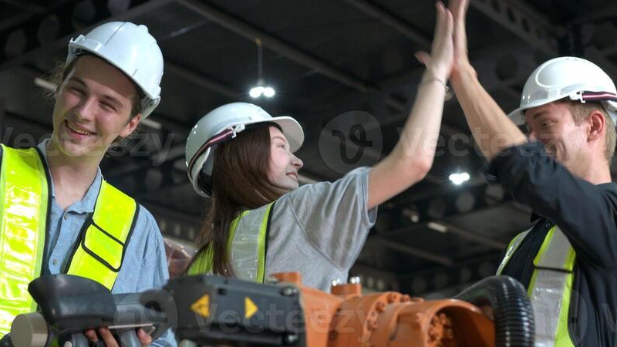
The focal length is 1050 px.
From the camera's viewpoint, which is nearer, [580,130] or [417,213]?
[580,130]

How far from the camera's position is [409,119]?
2688 millimetres

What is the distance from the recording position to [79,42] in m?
3.01

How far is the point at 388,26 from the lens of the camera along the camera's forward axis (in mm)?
13603

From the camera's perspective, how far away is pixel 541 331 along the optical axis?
2.91 m

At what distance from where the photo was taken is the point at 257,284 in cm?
171

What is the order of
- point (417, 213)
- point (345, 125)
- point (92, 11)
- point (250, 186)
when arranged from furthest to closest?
point (417, 213)
point (345, 125)
point (92, 11)
point (250, 186)

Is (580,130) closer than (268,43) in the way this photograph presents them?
Yes

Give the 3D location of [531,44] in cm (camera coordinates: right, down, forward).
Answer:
(286, -166, 1350)

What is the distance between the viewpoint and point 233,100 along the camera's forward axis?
16020mm

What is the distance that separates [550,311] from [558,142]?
27.2 inches

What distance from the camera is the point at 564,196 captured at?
2.73 metres

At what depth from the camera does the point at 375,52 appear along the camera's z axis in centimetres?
1437

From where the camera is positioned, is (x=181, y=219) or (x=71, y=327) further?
(x=181, y=219)

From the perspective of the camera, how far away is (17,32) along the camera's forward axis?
42.2 ft

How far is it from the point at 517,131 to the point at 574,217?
0.95 ft

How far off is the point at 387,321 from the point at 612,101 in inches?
79.7

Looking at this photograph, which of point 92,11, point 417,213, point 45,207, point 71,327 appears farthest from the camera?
point 417,213

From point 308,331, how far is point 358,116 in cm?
1418

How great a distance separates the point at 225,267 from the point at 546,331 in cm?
95

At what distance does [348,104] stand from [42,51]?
4.70 metres

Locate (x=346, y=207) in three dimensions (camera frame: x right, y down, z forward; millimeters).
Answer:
(104, 93, 2851)

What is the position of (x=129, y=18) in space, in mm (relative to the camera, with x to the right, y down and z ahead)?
(-2107, -1833, 12363)
